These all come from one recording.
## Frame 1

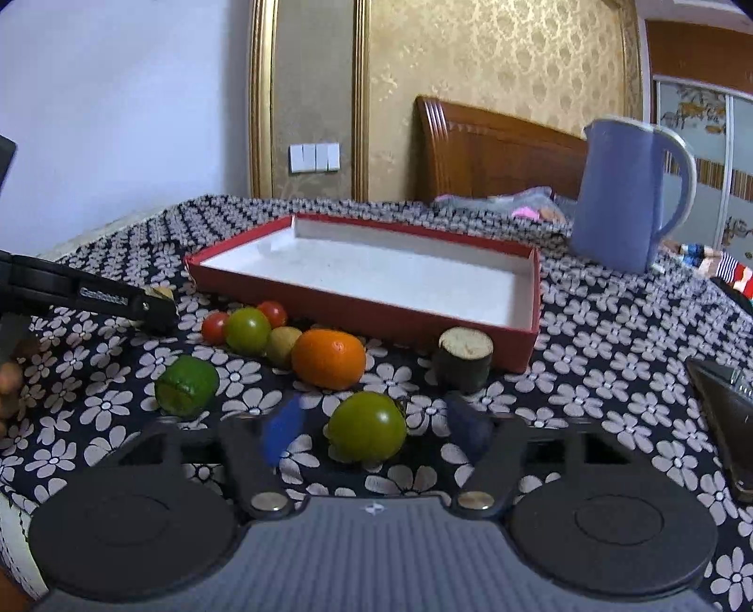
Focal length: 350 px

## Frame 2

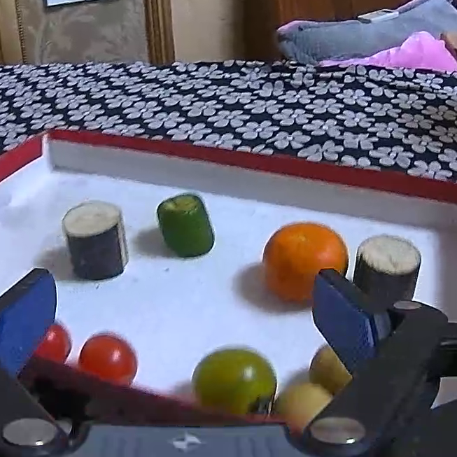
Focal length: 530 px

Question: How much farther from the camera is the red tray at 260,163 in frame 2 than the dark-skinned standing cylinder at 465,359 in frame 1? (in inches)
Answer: 5.9 in

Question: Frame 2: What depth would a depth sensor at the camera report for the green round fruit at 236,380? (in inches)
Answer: 7.3 in

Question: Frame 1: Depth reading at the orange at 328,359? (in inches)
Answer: 7.4 in

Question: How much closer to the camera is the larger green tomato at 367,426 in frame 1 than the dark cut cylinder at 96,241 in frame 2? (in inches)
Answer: 5.2 in

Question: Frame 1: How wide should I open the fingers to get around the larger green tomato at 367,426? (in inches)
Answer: 1.4 in

